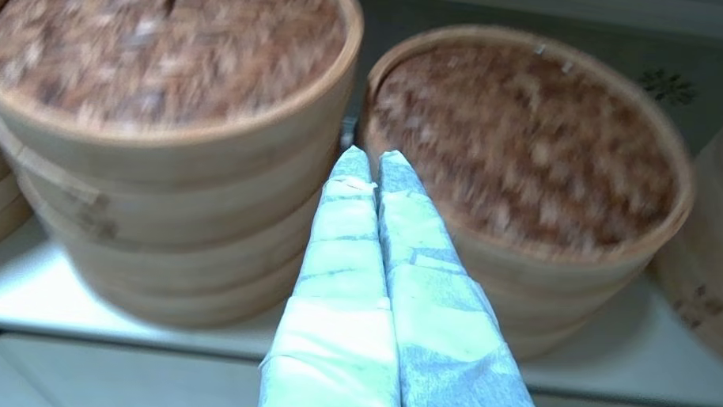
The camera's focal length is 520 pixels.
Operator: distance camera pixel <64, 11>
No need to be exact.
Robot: Its depth is about 33 centimetres.
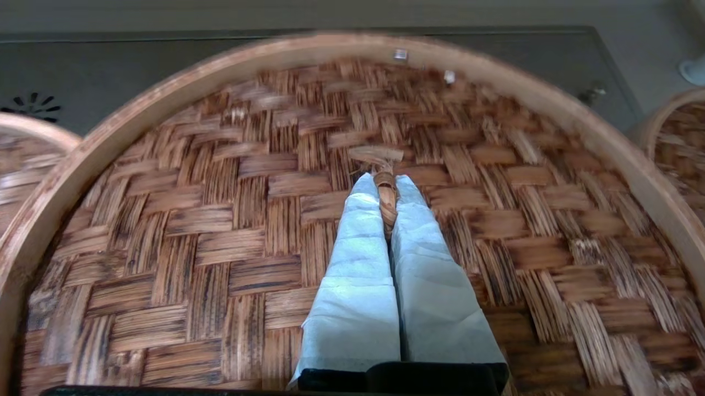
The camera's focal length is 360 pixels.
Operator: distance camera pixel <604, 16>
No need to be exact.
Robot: Its depth is about 71 centimetres.
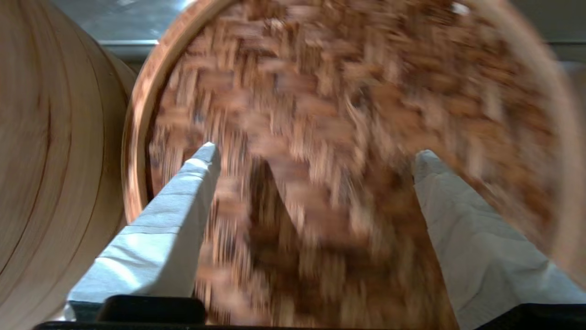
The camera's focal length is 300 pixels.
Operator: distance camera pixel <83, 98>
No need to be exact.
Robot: Its depth is about 17 centimetres.
